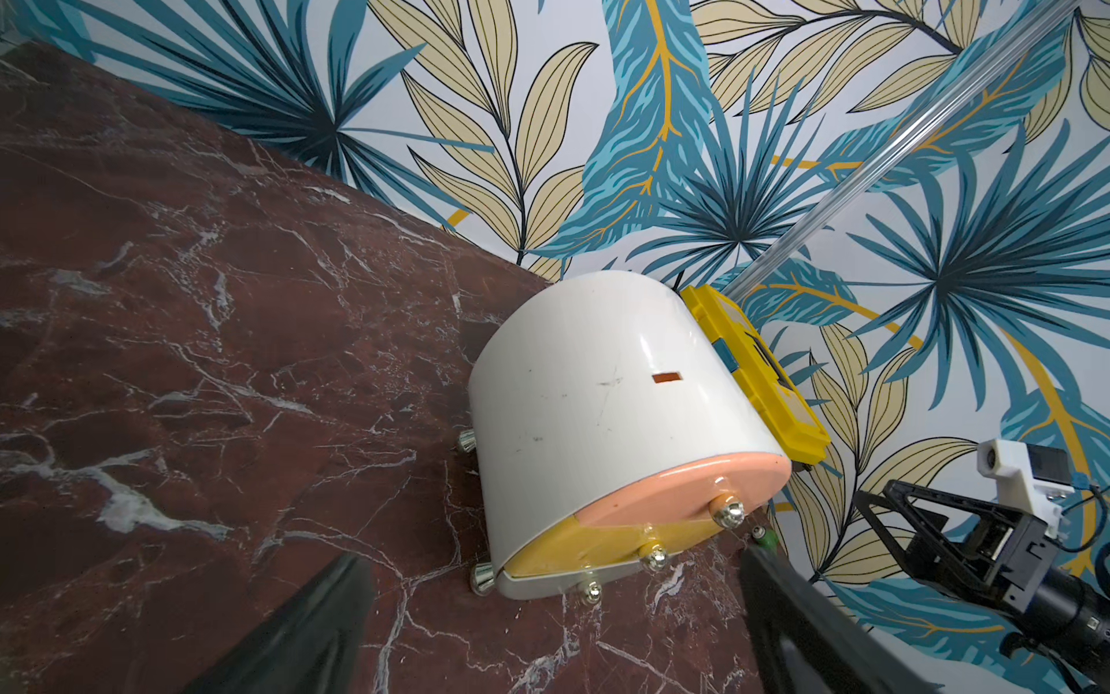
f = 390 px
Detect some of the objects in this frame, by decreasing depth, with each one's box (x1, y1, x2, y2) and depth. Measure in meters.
yellow plastic case: [680, 285, 831, 466]; 0.622 m
white cylindrical container: [469, 271, 790, 597]; 0.246 m

